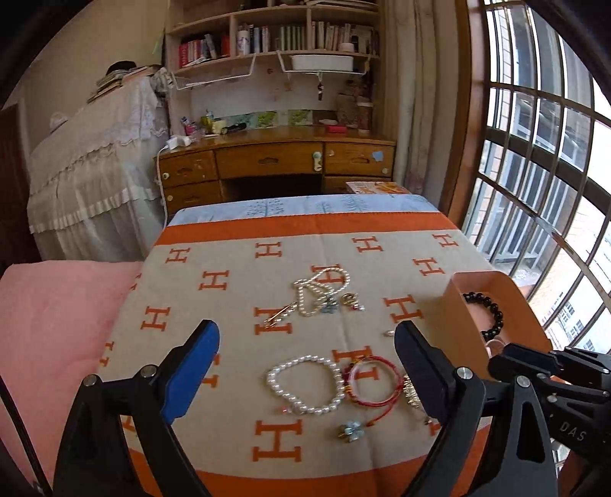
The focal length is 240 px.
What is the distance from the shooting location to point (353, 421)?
7.26 inches

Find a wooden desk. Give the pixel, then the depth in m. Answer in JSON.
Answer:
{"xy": [279, 161], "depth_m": 0.997}

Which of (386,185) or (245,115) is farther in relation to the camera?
(245,115)

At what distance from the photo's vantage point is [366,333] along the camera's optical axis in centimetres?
26.7

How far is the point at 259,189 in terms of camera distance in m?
1.122

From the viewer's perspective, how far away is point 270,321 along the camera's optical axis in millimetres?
285

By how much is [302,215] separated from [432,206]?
13.74 inches

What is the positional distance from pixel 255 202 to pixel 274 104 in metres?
1.104

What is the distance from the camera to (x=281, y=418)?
0.190 meters

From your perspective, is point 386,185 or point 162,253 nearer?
point 162,253

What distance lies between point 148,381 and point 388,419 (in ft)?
0.707

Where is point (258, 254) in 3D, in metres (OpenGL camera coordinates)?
(-0.077, 0.008, -0.392)

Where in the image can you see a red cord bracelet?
(372, 380)

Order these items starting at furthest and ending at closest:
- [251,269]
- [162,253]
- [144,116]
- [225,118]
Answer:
[225,118], [144,116], [162,253], [251,269]

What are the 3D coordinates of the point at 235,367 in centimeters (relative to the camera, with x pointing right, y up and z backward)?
(-7.6, -12.0, -23.4)

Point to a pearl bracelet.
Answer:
(306, 384)

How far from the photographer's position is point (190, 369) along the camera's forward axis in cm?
7.8

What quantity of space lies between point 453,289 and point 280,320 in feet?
0.754

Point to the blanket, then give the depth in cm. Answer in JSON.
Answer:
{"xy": [237, 268], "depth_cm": 36.5}

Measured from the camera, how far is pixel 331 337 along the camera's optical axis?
0.265 m

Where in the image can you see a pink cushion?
[57, 325]

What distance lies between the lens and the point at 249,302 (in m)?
0.310
